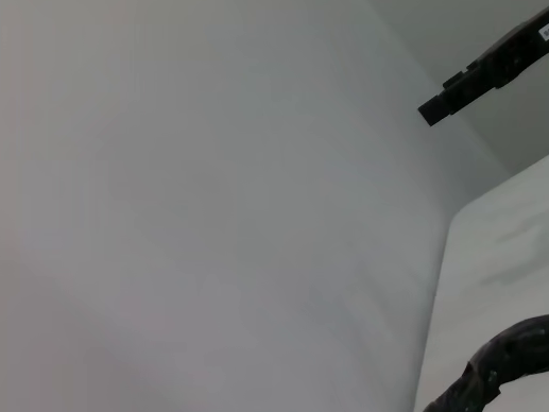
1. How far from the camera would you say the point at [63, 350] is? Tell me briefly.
The camera depth at the point at [63, 350] is 33.4 centimetres.
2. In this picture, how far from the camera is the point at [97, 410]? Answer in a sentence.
Seen from the camera, the point at [97, 410] lies at a depth of 33.1 centimetres.
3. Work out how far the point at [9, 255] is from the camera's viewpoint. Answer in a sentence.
Along the camera's viewing axis, the point at [9, 255] is 33.5 centimetres out.
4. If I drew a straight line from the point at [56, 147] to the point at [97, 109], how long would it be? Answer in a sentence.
The Euclidean distance from the point at [56, 147] to the point at [97, 109] measures 5.2 centimetres.
